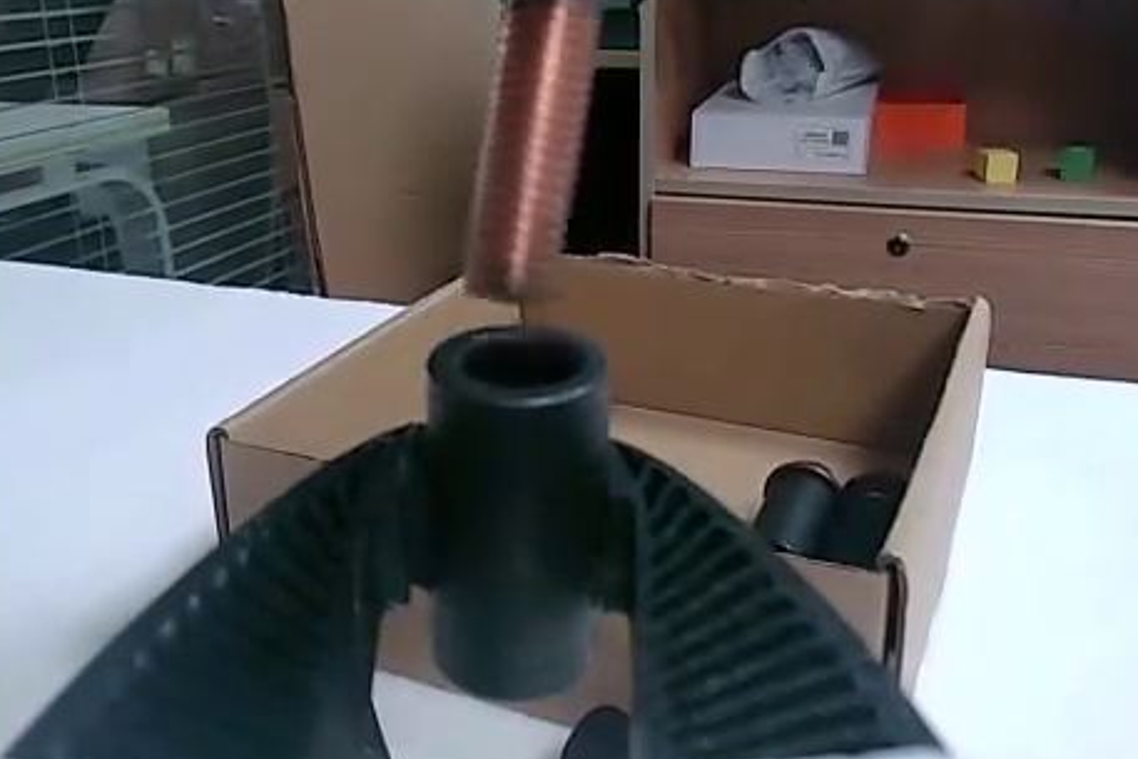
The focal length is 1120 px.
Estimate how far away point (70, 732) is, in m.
0.085
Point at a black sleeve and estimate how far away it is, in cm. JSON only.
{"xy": [516, 536], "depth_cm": 12.8}
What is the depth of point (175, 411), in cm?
45.2
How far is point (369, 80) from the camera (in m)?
1.631
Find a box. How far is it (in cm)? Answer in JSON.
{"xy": [902, 424], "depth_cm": 41.5}
